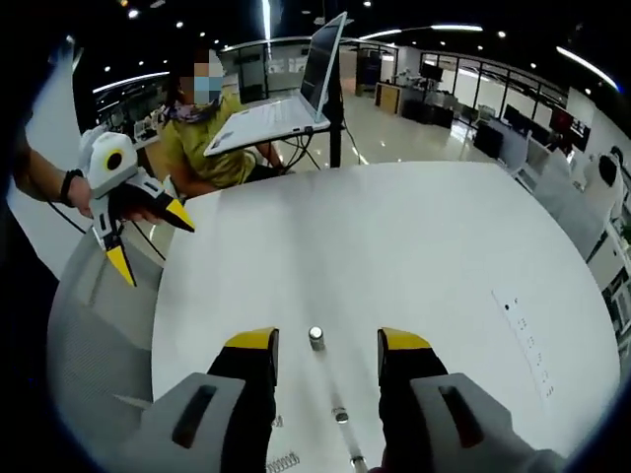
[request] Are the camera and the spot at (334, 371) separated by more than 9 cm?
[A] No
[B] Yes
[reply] B
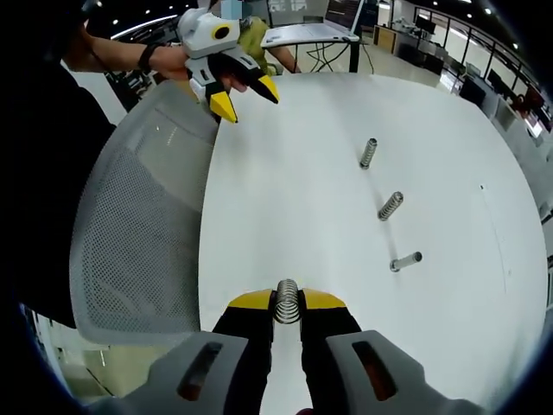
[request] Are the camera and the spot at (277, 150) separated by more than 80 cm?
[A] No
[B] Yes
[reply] A
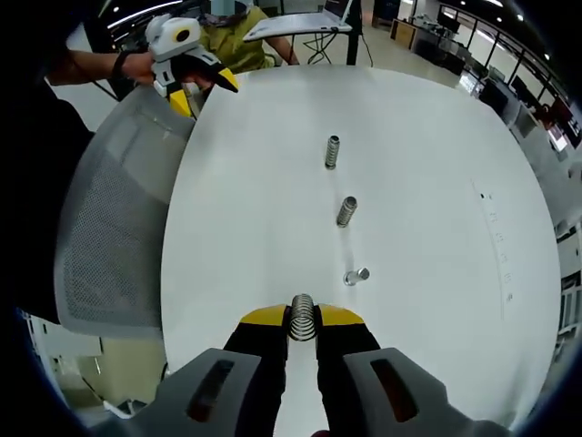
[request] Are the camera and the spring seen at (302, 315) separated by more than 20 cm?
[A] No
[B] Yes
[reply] A
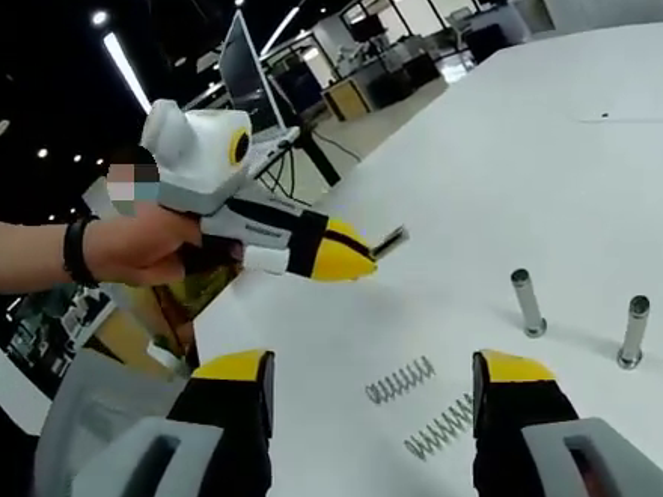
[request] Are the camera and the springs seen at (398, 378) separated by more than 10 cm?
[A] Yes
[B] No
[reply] A
